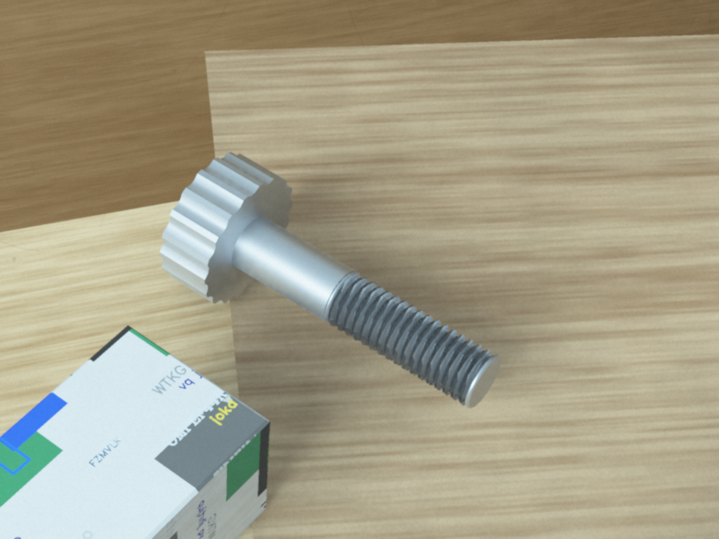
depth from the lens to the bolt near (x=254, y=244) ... 0.46 metres
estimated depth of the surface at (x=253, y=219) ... 0.46 metres
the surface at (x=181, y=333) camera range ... 0.47 metres
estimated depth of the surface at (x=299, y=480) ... 0.44 metres
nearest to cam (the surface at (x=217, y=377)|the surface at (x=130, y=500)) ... the surface at (x=130, y=500)
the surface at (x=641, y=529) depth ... 0.44 metres
